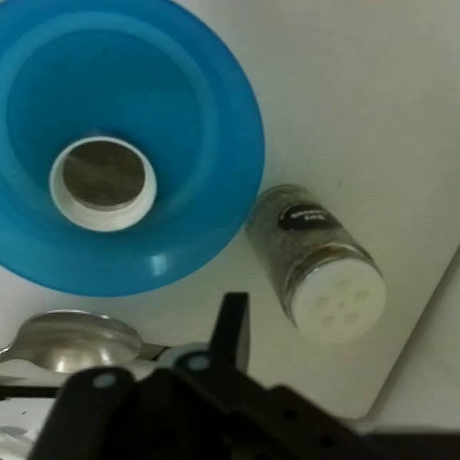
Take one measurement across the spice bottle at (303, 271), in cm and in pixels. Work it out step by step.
Actual span: about 4.1 cm
Edges: (274, 293), (352, 235)
Span in the image = sqrt((352 - 274)^2 + (293 - 235)^2) = 97 px
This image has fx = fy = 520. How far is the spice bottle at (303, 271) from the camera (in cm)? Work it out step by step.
Depth = focal length * actual span / span in the image = 520 * 4.1 / 97 = 22.0 cm
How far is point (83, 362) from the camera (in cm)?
26.2
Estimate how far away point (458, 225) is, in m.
0.324
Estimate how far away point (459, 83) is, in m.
0.281
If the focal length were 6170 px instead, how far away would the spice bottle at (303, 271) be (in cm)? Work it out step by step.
Depth = focal length * actual span / span in the image = 6170 * 4.1 / 97 = 260.8 cm
